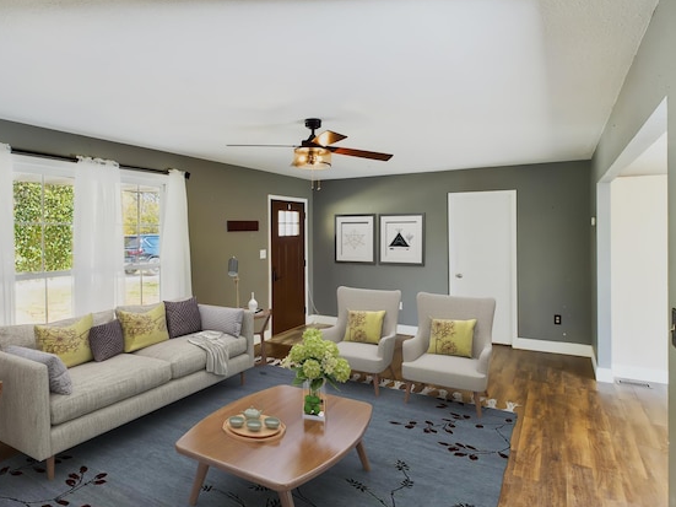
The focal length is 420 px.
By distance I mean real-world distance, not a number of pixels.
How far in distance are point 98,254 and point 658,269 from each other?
5.59m

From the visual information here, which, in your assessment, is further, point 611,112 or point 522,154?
point 522,154

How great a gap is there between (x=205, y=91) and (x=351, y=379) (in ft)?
10.2

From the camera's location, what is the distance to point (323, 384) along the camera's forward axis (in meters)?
2.68

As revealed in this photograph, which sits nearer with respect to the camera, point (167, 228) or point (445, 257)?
point (167, 228)

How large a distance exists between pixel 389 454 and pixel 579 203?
163 inches

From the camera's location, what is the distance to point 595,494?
8.18 feet

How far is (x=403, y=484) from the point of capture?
2604mm

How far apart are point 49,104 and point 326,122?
2026 mm

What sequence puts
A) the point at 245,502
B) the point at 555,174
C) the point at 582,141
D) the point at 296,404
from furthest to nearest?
the point at 555,174, the point at 582,141, the point at 296,404, the point at 245,502

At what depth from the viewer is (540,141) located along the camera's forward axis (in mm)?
4223

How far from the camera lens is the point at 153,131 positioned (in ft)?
12.5

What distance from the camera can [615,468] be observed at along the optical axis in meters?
2.76

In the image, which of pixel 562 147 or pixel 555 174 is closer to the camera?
pixel 562 147

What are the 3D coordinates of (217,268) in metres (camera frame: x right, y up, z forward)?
(-1.54, -0.19, 5.34)

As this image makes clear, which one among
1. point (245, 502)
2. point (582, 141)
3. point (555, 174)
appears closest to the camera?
point (245, 502)

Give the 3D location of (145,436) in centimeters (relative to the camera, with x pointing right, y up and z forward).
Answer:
(-147, -140, 320)

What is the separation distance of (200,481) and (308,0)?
2.51m

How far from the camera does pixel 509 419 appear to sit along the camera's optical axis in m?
3.51

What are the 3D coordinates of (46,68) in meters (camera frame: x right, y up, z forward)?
(-1.63, 1.03, 2.32)

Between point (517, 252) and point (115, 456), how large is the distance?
5.05 meters

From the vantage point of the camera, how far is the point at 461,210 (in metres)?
6.04

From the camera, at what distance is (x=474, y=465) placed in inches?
110
